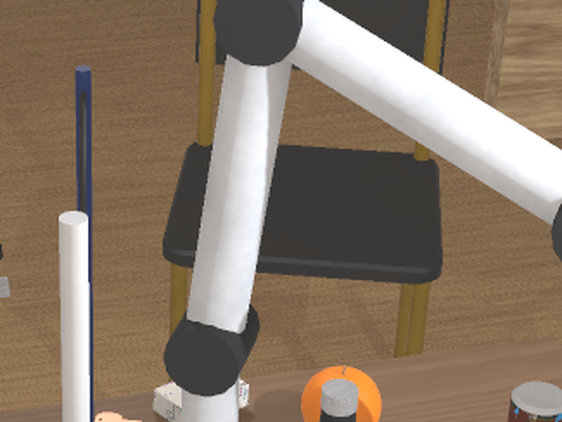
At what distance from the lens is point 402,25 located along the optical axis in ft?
9.194

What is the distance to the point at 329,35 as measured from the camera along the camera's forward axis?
4.345ft

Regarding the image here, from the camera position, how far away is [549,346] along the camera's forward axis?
186.3 cm

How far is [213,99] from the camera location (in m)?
2.883

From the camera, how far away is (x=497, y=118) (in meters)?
1.312

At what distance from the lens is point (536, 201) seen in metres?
1.303

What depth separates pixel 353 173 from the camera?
2843 millimetres

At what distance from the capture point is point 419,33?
2.808m
